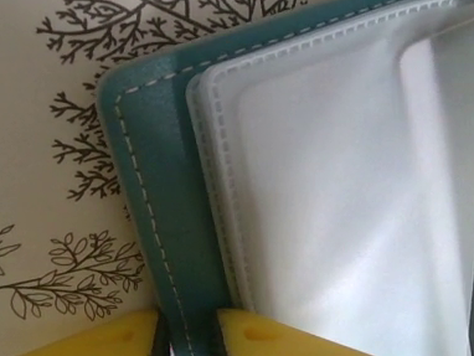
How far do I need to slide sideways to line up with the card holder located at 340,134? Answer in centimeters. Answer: right by 2.6
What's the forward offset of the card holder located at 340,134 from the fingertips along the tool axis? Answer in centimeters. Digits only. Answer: 0.8
